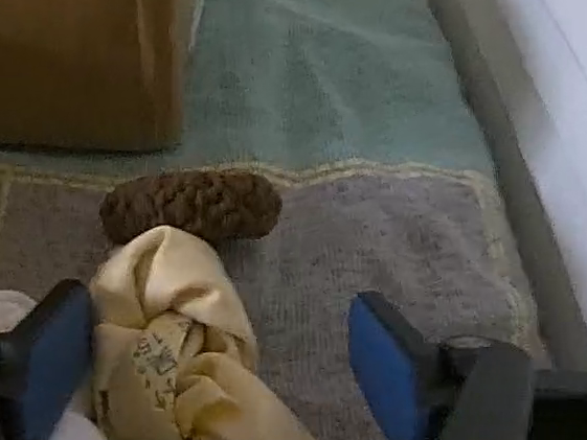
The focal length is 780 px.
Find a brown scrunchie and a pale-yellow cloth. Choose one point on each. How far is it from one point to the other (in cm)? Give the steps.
Brown scrunchie: at (217, 206), depth ≈ 17.3 cm
Pale-yellow cloth: at (176, 390), depth ≈ 13.4 cm
Difference in the image plane ≈ 3.0 cm
Depth difference = 17.3 - 13.4 = 3.9 cm
Total distance = √(difference in the image plane² + depth difference²) = √(3.0² + 3.9²) = 4.9 cm
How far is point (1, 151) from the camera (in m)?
0.238
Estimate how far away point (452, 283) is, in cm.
19.3
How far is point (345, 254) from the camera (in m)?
0.200
